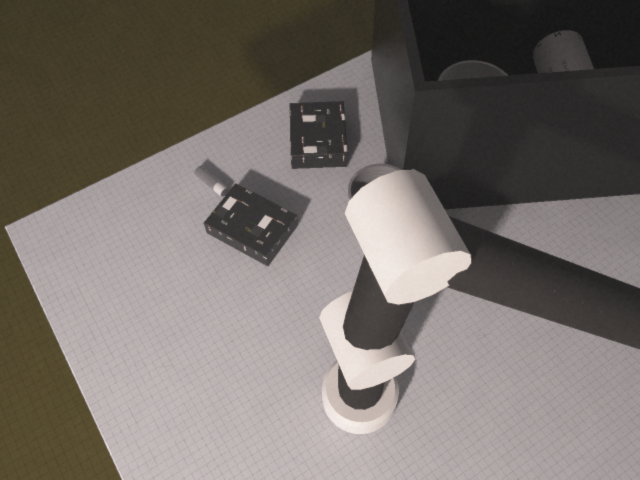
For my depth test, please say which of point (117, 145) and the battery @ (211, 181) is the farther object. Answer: Point (117, 145).
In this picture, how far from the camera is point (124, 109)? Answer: 191 centimeters.
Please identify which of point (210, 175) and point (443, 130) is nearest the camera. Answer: Point (443, 130).
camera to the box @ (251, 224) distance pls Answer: 81 centimeters.
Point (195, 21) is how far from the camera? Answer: 208 centimeters.
